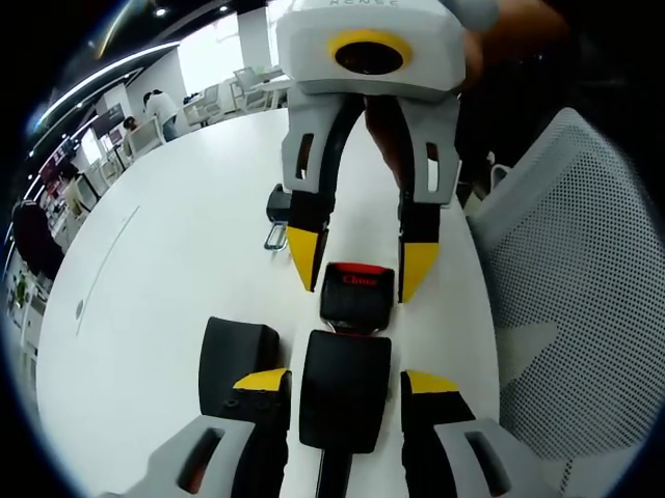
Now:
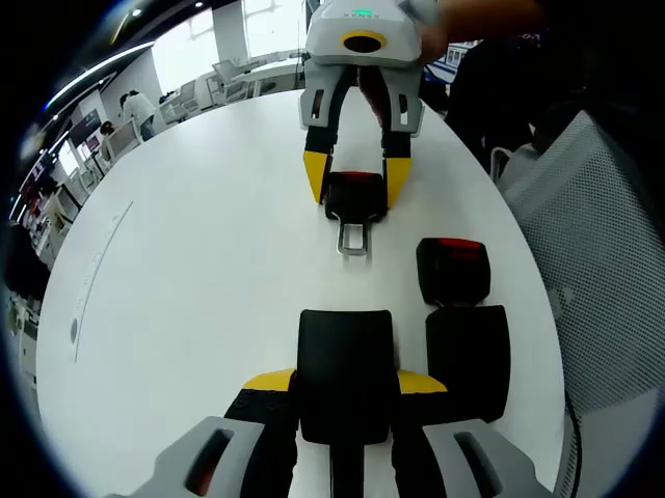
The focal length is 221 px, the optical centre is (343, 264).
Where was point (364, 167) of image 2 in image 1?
hidden
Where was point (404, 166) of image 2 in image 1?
moved
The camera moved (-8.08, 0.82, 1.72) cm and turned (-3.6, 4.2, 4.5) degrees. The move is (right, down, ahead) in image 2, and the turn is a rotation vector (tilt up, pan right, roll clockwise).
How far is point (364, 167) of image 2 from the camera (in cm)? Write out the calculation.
Match in image 1: hidden, so can't triangulate
Depth ≈ 22.9 cm
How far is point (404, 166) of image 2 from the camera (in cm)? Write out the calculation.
Match in image 1: it moved, so can't triangulate
Depth ≈ 17.0 cm
